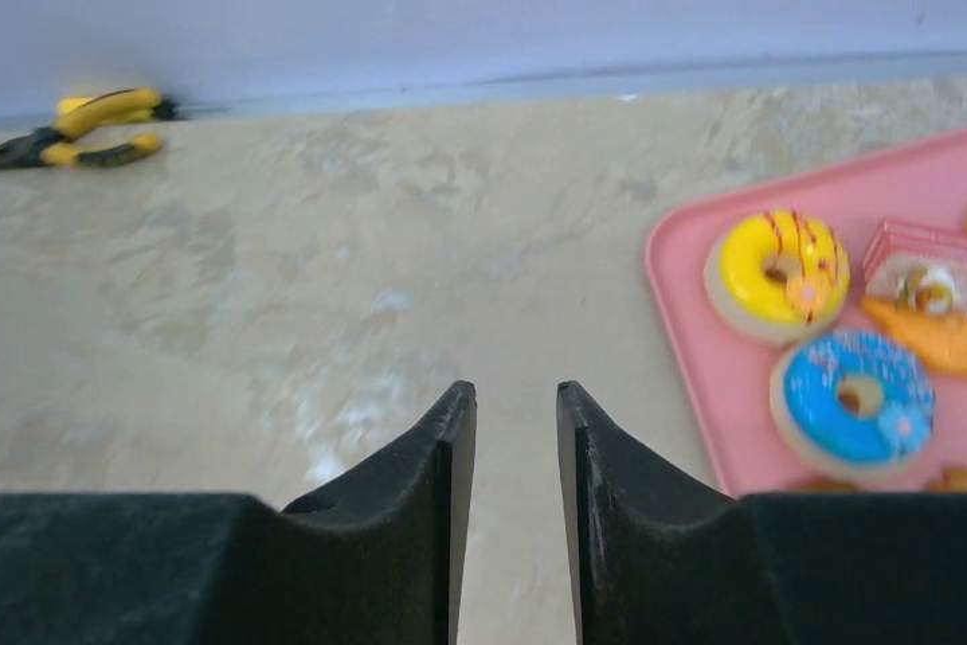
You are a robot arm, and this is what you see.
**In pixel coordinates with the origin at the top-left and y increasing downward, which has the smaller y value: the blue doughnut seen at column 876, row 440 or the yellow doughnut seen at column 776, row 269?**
the yellow doughnut

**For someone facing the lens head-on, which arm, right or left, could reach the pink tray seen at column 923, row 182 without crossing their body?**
left

